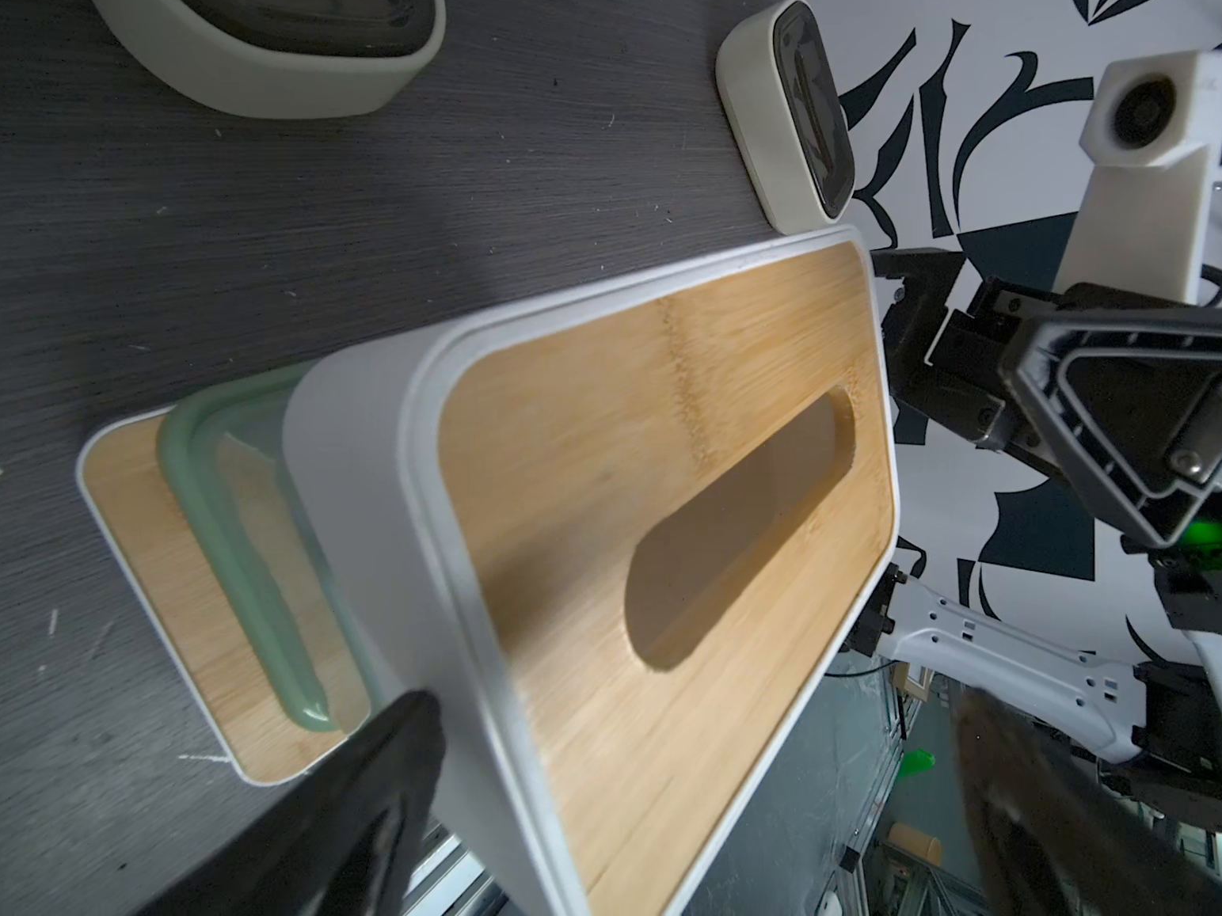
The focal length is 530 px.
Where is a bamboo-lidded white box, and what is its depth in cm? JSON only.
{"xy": [593, 472], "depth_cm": 9.7}
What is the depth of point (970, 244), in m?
0.659
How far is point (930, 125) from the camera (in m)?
0.650
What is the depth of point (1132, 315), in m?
0.140
